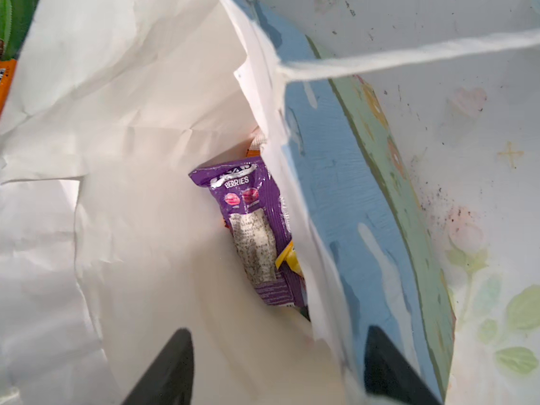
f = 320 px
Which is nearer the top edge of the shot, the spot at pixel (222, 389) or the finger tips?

The finger tips.

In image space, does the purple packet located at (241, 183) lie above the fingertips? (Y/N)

Y.

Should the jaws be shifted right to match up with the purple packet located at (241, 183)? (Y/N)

N.

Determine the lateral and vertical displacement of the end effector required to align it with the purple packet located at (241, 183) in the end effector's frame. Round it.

Left by 0.03 m; down by 0.06 m.

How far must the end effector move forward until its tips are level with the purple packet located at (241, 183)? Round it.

0.18 m.

